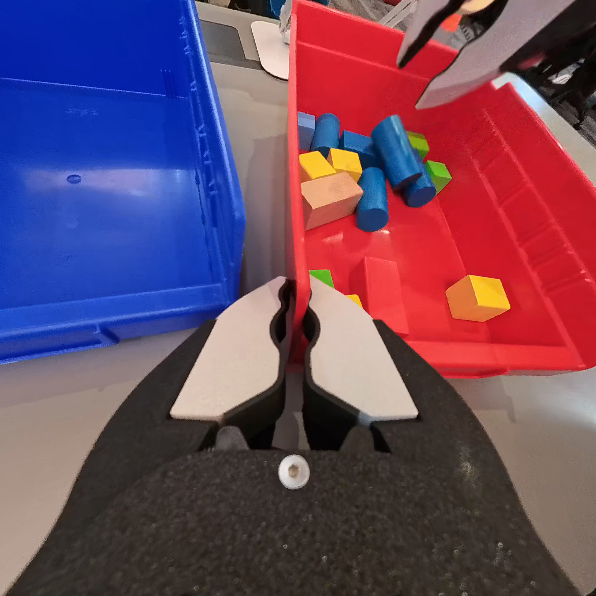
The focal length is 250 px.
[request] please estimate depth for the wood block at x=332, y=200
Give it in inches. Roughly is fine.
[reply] about 8 inches
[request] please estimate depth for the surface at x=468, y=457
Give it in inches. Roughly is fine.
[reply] about 2 inches
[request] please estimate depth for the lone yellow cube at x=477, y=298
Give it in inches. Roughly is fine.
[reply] about 8 inches
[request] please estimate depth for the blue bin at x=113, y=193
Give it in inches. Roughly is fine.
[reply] about 8 inches
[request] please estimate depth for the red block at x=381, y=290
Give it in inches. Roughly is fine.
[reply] about 7 inches
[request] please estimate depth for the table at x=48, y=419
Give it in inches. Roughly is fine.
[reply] about 5 inches
